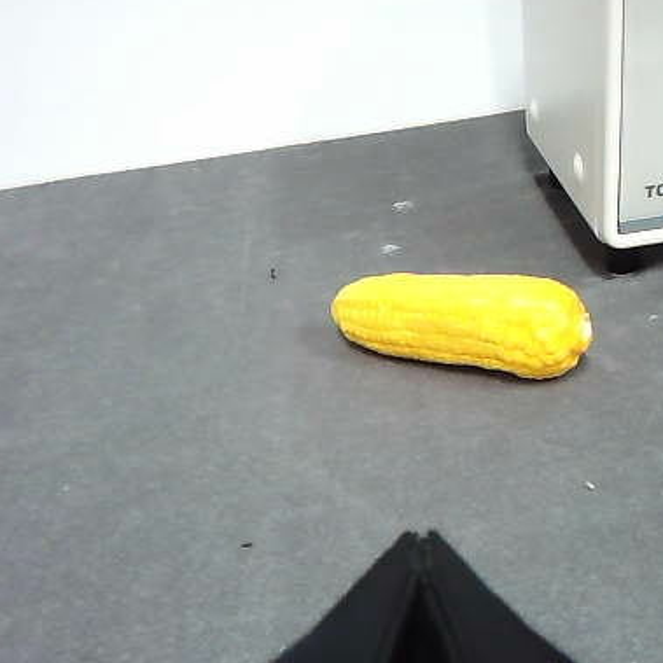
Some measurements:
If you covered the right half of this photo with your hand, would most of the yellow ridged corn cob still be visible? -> no
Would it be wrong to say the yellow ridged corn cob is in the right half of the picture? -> no
